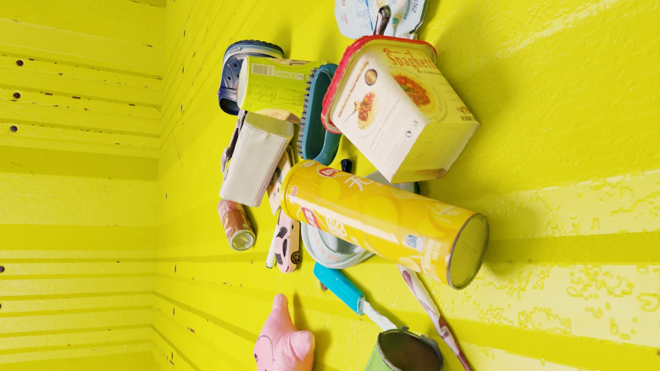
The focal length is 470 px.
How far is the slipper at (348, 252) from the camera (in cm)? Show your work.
Opposite edges: (312, 258), (414, 182)
Actual span across the view: about 15.7 cm
Apparent span = sqrt((414 - 312)^2 + (258 - 182)^2) = 127 px
Depth = focal length * actual span / apparent span = 470 * 15.7 / 127 = 58.1 cm
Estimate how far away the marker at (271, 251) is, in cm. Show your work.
Opposite edges: (279, 222), (269, 268)
Actual span across the view: about 8.8 cm
Apparent span = sqrt((279 - 269)^2 + (268 - 222)^2) = 47 px
Depth = focal length * actual span / apparent span = 470 * 8.8 / 47 = 88.0 cm
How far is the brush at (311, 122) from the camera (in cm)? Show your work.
Opposite edges: (330, 63), (317, 161)
Actual span across the view: about 13.4 cm
Apparent span = sqrt((330 - 317)^2 + (161 - 63)^2) = 99 px
Depth = focal length * actual span / apparent span = 470 * 13.4 / 99 = 63.6 cm
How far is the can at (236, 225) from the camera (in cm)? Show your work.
Opposite edges: (223, 199), (242, 251)
Actual span across the view: about 12.3 cm
Apparent span = sqrt((242 - 223)^2 + (251 - 199)^2) = 55 px
Depth = focal length * actual span / apparent span = 470 * 12.3 / 55 = 105.1 cm
